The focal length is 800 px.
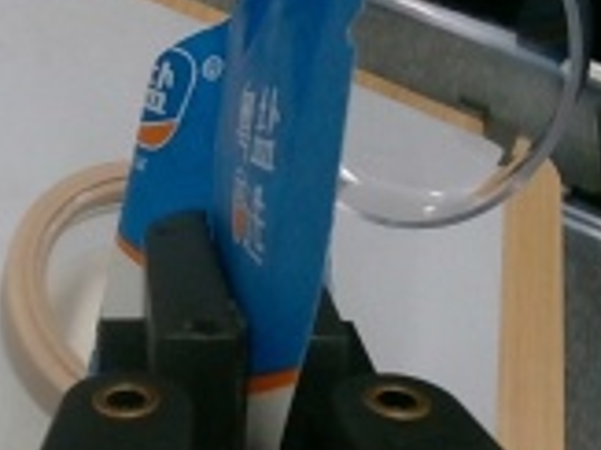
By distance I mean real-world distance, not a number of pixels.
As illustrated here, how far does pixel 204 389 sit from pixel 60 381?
10.0 cm

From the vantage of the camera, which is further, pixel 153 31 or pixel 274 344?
pixel 153 31

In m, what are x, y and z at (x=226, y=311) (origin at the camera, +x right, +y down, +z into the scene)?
(-0.008, 0.010, 0.088)

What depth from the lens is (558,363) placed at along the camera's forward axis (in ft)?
1.252

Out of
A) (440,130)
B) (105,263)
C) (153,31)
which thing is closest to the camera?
(105,263)

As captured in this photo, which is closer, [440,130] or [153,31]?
[153,31]

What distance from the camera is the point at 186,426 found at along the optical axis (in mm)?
72

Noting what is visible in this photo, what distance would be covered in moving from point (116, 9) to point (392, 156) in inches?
5.92

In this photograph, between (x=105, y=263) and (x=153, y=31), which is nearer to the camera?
(x=105, y=263)

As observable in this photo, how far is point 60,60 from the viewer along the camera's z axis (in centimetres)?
35.3

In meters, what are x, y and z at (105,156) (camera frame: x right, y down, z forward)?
(-0.083, -0.029, 0.332)

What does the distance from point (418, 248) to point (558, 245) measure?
9.2 cm

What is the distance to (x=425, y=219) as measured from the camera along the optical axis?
0.201m

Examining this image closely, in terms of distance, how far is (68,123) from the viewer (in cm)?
33.4

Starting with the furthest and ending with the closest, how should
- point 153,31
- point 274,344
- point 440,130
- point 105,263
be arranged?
1. point 440,130
2. point 153,31
3. point 105,263
4. point 274,344

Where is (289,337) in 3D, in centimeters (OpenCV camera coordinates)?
(-0.1, 1.2, 8.4)

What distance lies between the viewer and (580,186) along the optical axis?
1.562m

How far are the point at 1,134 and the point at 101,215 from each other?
13.3 cm

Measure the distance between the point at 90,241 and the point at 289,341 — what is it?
0.433ft

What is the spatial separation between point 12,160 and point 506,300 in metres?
0.231

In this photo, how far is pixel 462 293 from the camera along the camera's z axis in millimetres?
374

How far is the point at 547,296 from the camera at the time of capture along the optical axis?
0.403 m

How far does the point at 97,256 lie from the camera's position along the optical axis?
204mm
